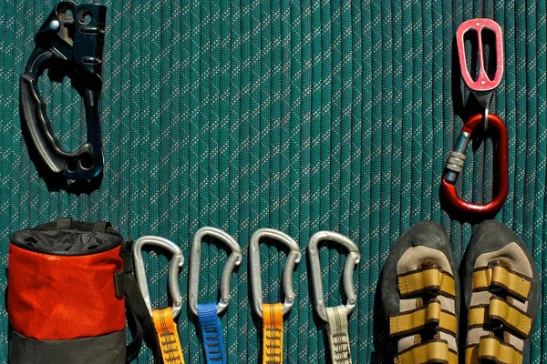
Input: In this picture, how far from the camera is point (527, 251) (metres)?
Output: about 1.19 m
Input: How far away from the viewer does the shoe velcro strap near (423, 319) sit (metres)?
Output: about 1.17 m
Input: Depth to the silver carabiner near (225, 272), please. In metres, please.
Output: about 1.20 m
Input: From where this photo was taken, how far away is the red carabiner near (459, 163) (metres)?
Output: about 1.18 m
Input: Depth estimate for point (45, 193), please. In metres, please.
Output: about 1.22 m
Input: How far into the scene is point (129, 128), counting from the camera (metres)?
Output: about 1.21 m
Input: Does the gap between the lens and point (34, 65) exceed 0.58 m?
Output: yes
